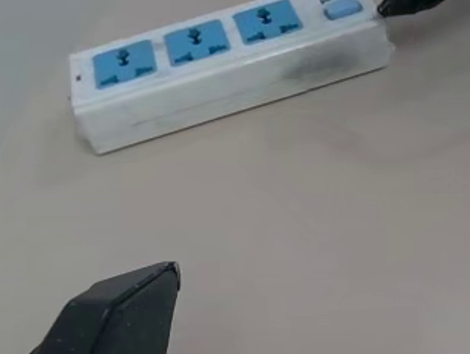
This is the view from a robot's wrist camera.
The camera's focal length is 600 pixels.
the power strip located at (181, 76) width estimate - 6 centimeters
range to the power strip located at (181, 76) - 32 centimeters
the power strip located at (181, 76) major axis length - 17 centimeters
